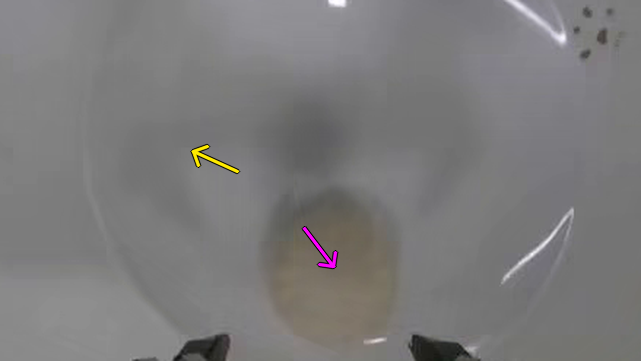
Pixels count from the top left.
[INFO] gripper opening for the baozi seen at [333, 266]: 86 mm
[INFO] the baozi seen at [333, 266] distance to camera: 314 mm
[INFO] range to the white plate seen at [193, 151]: 300 mm
